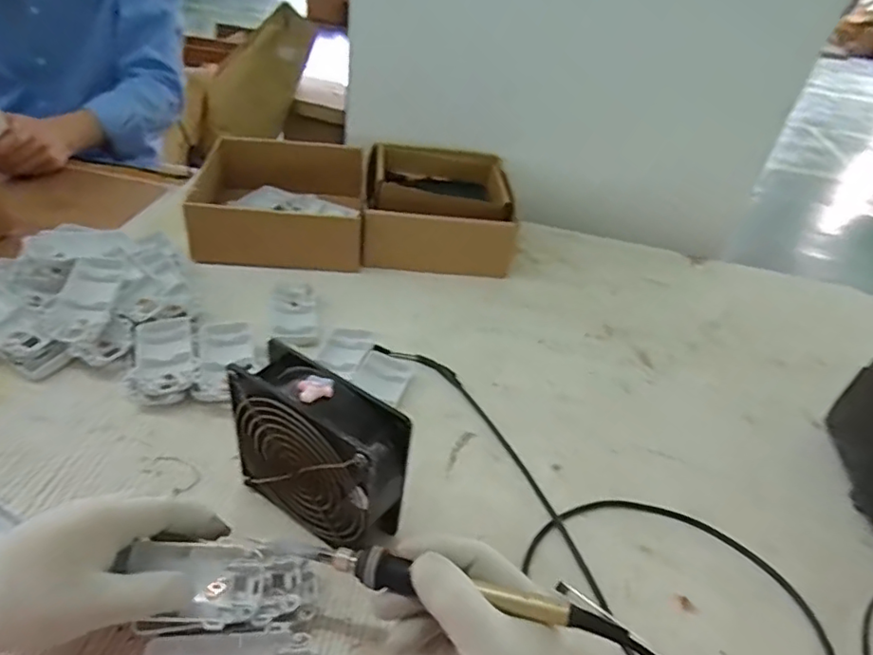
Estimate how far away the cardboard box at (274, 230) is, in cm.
70.7
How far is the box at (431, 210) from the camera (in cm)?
74.9
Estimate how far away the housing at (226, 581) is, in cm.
35.7
